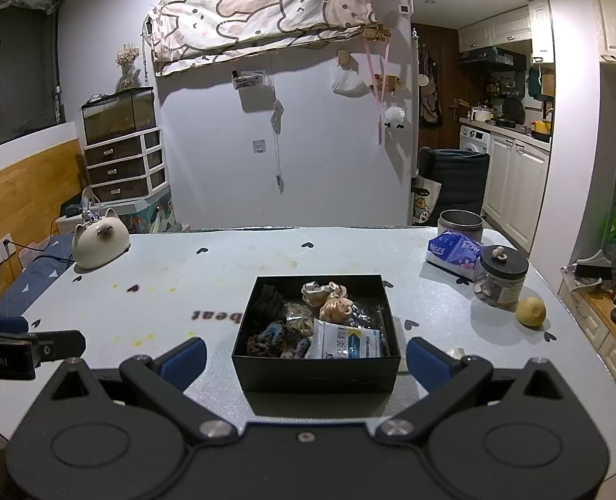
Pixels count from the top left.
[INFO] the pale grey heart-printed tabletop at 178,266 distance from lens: 67.1 cm
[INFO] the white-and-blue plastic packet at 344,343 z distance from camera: 36.6 cm
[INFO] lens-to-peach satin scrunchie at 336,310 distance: 40.6 cm
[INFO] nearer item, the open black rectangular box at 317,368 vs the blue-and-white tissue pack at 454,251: The open black rectangular box
